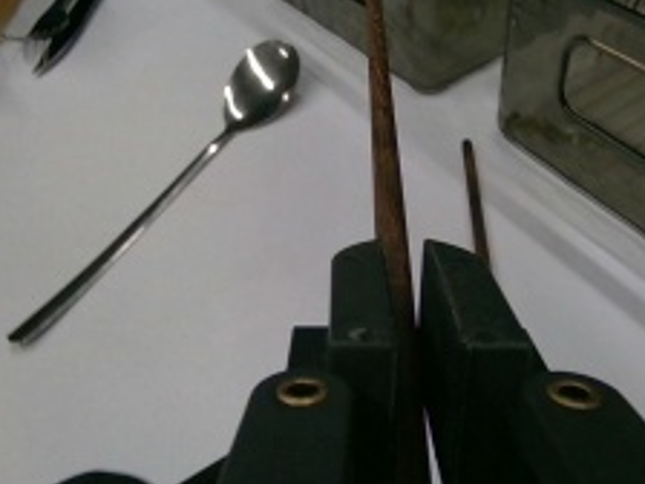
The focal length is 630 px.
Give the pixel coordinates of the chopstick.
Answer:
(381, 116)

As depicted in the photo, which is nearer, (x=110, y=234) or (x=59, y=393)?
(x=59, y=393)

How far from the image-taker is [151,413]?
20.8 centimetres

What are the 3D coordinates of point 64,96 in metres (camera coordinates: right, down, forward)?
(-0.141, -0.080, 0.348)

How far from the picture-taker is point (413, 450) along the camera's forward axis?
8.3 cm

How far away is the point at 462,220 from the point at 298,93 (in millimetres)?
117

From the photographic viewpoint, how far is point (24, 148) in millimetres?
322

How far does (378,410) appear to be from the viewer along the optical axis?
0.074m

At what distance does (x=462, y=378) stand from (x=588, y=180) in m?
0.184

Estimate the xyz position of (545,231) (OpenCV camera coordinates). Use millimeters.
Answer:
(83, -4, 231)

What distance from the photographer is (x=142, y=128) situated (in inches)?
12.45

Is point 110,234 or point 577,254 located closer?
point 577,254

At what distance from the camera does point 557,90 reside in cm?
22.5

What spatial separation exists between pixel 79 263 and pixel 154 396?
0.256ft

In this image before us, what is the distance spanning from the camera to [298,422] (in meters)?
0.064

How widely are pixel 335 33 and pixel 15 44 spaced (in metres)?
0.208

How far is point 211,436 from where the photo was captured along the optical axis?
0.652 ft

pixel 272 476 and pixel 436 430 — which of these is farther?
pixel 436 430
